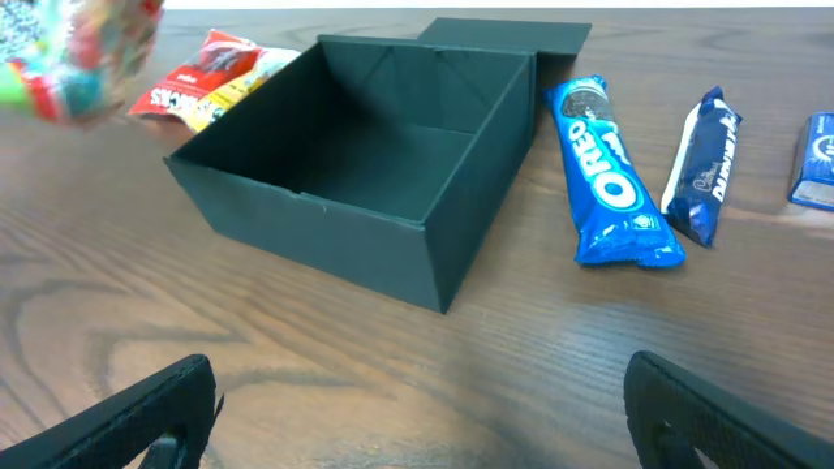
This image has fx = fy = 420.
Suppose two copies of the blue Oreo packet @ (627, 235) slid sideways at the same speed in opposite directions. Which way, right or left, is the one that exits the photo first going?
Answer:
Right
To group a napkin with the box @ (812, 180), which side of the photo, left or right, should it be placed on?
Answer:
Right
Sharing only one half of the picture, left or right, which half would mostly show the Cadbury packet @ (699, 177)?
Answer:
Right
